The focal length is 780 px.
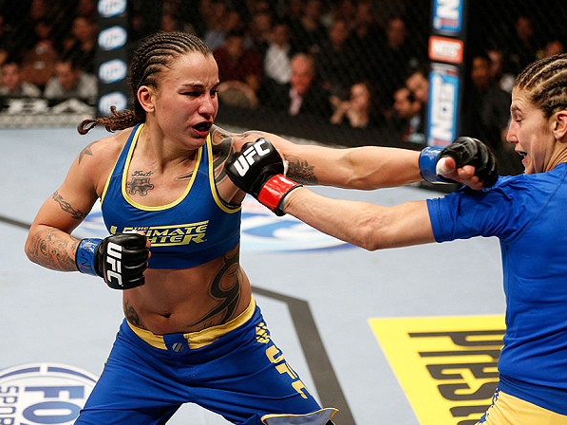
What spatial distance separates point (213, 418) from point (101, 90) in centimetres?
525

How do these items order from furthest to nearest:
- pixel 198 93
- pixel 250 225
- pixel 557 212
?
pixel 250 225, pixel 198 93, pixel 557 212

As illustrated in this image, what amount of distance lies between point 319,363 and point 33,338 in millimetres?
1304

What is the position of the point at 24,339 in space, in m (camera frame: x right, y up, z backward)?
(-1.17, -0.57, -3.54)

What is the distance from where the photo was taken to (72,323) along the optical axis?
3.71m

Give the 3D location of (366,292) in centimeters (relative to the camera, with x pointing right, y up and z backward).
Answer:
(44, -43, -414)

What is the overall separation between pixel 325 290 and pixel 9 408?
176cm

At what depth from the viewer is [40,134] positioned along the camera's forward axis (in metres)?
7.77

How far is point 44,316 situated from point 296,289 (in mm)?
1290

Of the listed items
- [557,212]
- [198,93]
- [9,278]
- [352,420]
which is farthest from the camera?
[9,278]

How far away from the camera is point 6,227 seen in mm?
5061

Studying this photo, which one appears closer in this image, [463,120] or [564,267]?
[564,267]

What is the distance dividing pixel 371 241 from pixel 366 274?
9.01 feet

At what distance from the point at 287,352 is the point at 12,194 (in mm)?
3120

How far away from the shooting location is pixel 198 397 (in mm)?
2117

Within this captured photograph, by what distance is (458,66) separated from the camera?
5.54 meters

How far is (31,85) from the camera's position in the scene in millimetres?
8240

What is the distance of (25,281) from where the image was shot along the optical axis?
166 inches

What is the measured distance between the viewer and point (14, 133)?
7.75m

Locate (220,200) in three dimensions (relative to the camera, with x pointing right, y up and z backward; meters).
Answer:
(-0.16, 0.03, -2.05)

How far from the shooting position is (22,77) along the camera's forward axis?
27.3 ft

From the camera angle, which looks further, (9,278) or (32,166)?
(32,166)

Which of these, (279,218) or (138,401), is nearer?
(138,401)
